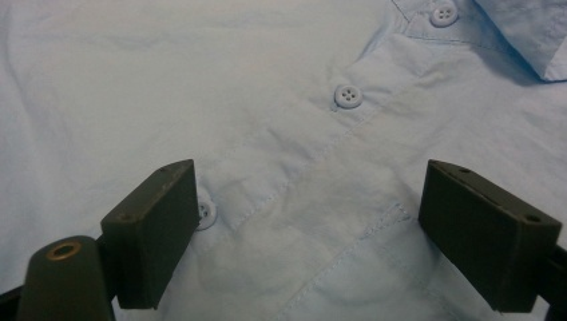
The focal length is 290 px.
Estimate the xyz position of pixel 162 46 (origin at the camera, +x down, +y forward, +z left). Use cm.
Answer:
(-6.1, 15.6, 6.5)

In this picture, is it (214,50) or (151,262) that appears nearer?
(151,262)

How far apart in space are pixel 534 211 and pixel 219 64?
0.134 m

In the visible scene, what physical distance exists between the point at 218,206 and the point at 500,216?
0.277 feet

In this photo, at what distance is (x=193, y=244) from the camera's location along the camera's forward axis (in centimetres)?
10.1

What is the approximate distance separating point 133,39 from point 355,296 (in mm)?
167

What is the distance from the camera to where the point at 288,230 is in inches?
4.02

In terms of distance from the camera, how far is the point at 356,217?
0.103m

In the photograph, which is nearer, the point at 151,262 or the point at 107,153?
the point at 151,262

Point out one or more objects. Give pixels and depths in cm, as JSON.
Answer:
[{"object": "white button", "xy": [348, 94], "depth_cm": 12.0}]

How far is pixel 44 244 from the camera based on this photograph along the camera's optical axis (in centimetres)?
10.3

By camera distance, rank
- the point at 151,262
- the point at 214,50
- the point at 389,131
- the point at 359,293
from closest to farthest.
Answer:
the point at 151,262, the point at 359,293, the point at 389,131, the point at 214,50

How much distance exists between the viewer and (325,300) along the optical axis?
0.091m

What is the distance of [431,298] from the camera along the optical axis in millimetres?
86

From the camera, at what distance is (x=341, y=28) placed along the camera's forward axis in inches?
6.08

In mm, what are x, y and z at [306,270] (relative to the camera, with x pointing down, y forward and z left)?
(36, 95, -8)

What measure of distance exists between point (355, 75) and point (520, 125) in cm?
7.0

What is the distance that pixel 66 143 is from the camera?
0.127 metres
